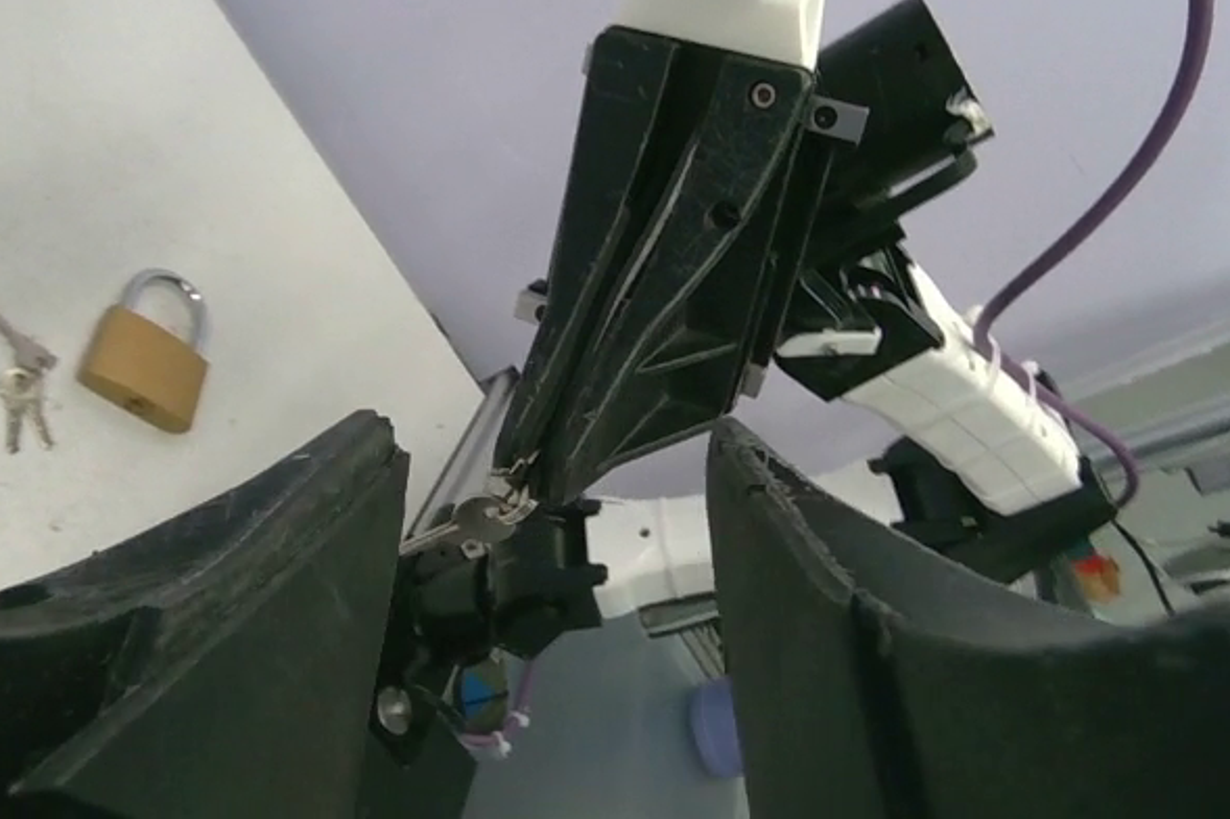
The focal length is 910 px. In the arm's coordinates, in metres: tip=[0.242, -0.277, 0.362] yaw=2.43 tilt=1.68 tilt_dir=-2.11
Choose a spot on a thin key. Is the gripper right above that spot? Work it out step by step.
Thin key: pixel (32, 354)
Spot straight below the gripper: left of the picture
Offset right in the picture ≈ 0.009 m
Offset up in the picture ≈ 0.243 m
Picture right, in the arm's axes = (cos(yaw), sin(yaw)) = (cos(2.43), sin(2.43)) = (-0.757, 0.653)
Picture up, in the arm's axes = (-sin(yaw), cos(yaw)) = (-0.653, -0.757)
Move = offset right × picture right + offset up × picture up = 0.009 × (-0.757, 0.653) + 0.243 × (-0.653, -0.757) = (-0.165, -0.178) m
New position = tip + move = (0.242, -0.277) + (-0.165, -0.178) = (0.077, -0.455) m
Length of the move = √((-0.165)² + (-0.178)²) = 0.243 m
Lined up (within 0.02 m)? 0.243 ≥ 0.02, so no
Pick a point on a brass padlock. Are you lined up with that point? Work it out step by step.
Brass padlock: pixel (143, 368)
Spot straight below the gripper: left of the picture
Offset right in the picture ≈ 0.057 m
Offset up in the picture ≈ 0.268 m
Picture right, in the arm's axes = (cos(yaw), sin(yaw)) = (cos(2.43), sin(2.43)) = (-0.757, 0.653)
Picture up, in the arm's axes = (-sin(yaw), cos(yaw)) = (-0.653, -0.757)
Move = offset right × picture right + offset up × picture up = 0.057 × (-0.757, 0.653) + 0.268 × (-0.653, -0.757) = (-0.218, -0.166) m
New position = tip + move = (0.242, -0.277) + (-0.218, -0.166) = (0.024, -0.443) m
Length of the move = √((-0.218)² + (-0.166)²) = 0.274 m
Lined up (within 0.02 m)? 0.274 ≥ 0.02, so no
